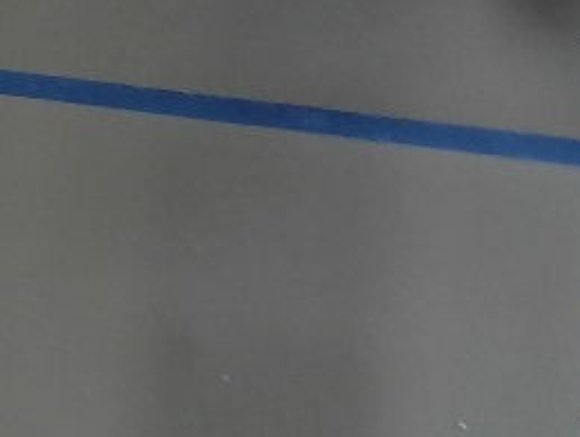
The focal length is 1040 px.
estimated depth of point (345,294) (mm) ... 390
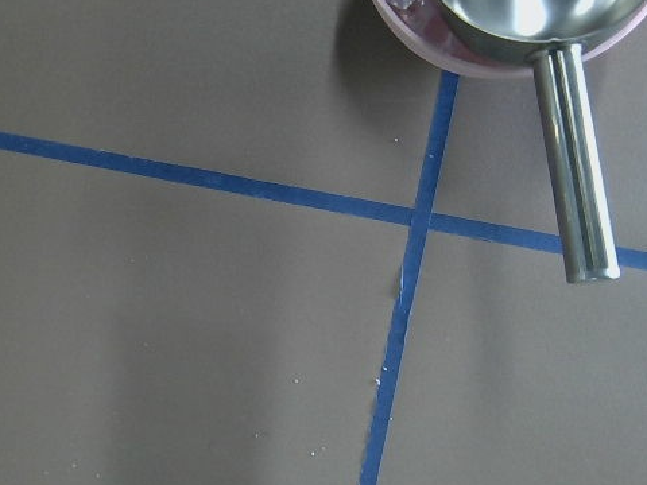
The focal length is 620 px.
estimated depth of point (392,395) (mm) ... 355
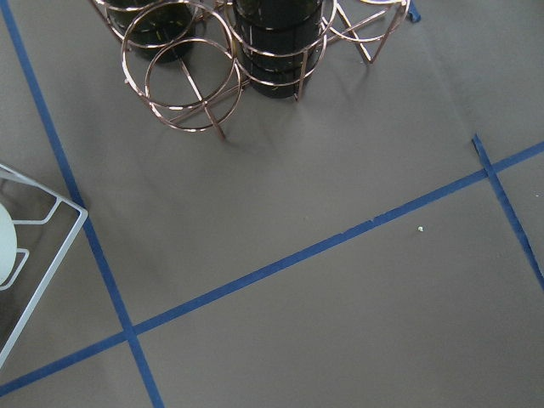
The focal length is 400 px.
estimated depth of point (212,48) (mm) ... 420
